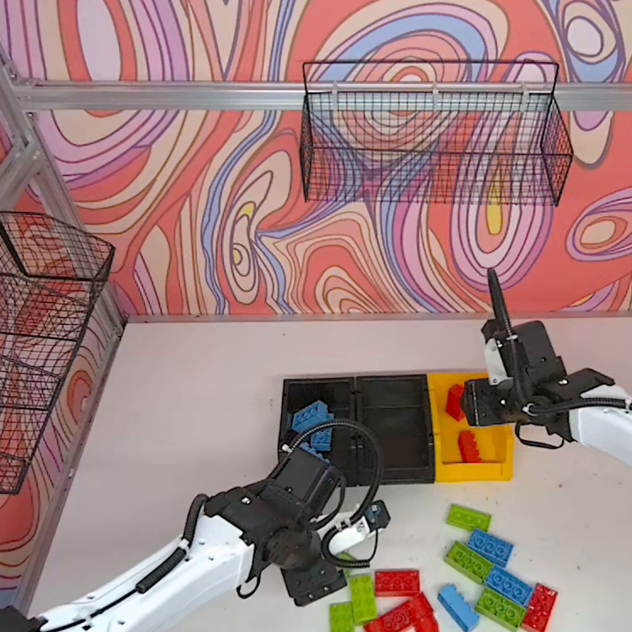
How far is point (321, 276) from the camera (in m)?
1.212
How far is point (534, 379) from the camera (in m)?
0.745
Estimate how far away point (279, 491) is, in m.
0.666
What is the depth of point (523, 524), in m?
0.947
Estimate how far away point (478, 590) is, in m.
0.874
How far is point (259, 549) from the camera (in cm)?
58.2
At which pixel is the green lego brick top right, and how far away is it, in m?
(478, 522), 0.948 m
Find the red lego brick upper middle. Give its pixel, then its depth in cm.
(468, 446), 101.6 cm
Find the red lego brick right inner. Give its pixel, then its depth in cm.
(541, 600), 86.2 cm
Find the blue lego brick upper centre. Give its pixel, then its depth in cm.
(500, 550), 90.8 cm
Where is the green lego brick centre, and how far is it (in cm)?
(464, 560), 89.4 cm
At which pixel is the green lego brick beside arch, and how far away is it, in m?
(363, 586), 0.868 m
